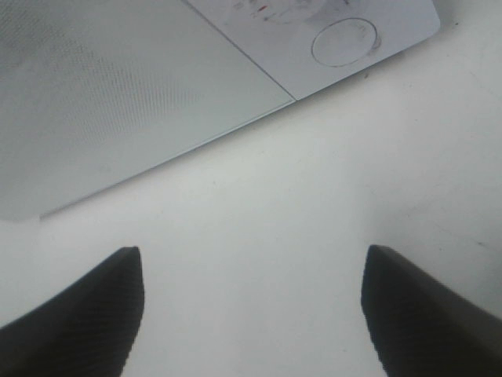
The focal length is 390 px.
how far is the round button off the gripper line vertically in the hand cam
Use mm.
Go 64 mm up.
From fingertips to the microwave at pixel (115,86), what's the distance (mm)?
I'd put it at 167 mm.
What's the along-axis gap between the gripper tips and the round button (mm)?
It's 125 mm.
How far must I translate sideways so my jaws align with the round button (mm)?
Best guess: 55 mm to the right.
